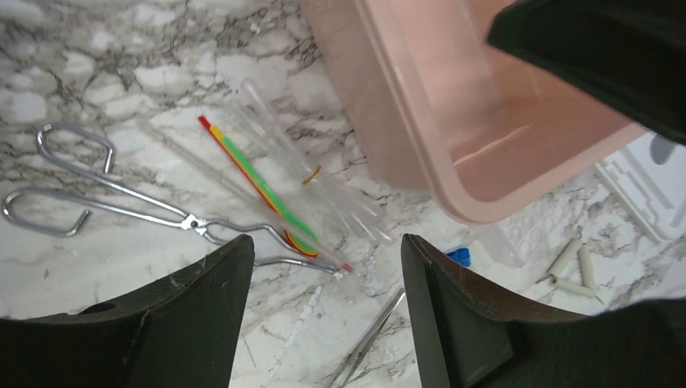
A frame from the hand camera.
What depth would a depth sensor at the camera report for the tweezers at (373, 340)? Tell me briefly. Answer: Close to 32.5 cm.
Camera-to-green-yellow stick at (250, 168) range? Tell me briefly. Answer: Roughly 28.1 cm.
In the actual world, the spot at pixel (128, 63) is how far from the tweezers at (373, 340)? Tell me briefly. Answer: They're about 30.7 cm apart.
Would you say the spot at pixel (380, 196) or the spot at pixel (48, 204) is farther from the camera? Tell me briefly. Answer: The spot at pixel (380, 196) is farther.
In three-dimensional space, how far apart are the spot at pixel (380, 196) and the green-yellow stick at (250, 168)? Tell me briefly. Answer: About 12.0 cm, straight-line.
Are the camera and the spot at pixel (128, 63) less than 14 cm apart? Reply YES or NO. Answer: NO
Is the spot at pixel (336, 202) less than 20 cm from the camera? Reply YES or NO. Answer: NO
